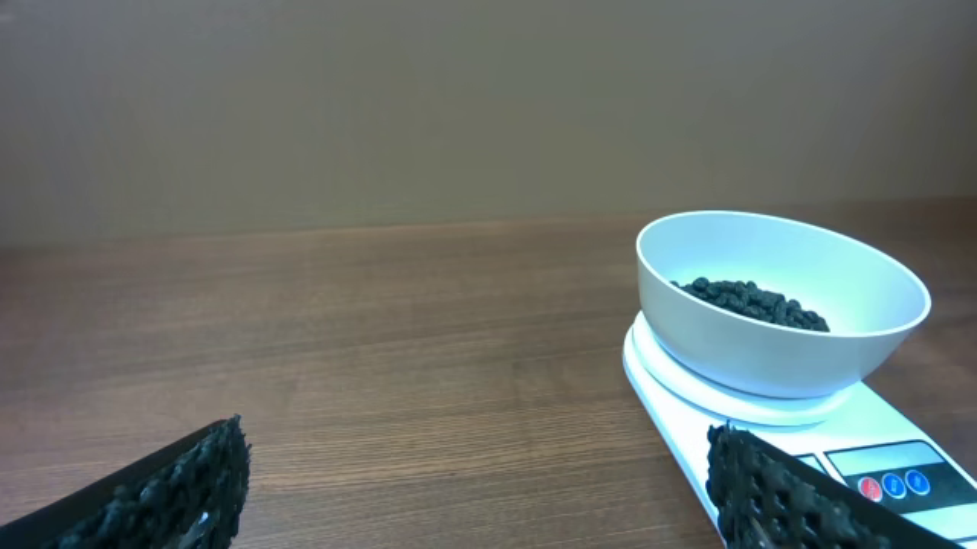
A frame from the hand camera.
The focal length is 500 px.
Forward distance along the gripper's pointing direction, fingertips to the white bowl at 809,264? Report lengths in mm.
266

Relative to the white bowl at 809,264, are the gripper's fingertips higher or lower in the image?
lower

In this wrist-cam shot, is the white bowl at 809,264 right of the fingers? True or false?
true

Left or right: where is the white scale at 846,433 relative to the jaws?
right

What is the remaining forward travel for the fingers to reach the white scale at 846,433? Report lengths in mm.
153

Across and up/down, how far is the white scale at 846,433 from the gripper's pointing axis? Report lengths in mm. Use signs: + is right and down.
[215, 143]

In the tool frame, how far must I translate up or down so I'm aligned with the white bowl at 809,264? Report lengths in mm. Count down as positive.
83

